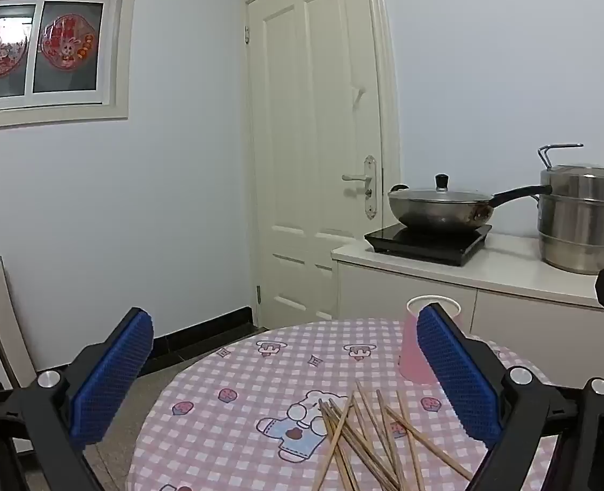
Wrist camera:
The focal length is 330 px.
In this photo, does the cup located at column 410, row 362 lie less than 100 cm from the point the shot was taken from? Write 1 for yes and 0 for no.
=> 1
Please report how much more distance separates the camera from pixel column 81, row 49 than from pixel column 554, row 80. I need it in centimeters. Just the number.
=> 42.9
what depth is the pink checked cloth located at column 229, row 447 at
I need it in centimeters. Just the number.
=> 32.1
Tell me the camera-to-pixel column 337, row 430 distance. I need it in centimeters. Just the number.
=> 33.3
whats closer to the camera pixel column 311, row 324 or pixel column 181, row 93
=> pixel column 311, row 324
